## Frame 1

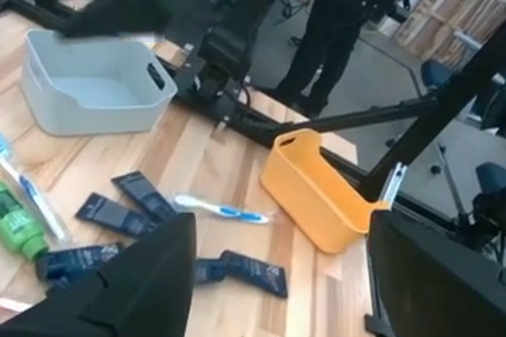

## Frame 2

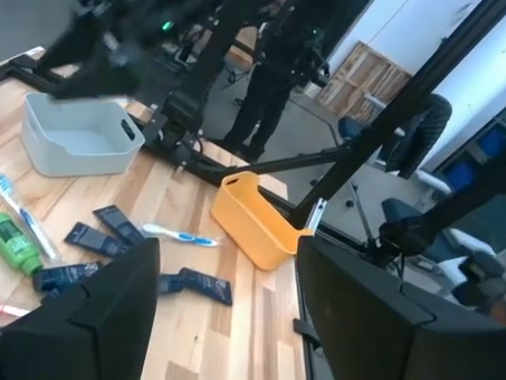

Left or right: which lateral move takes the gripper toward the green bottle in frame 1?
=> left
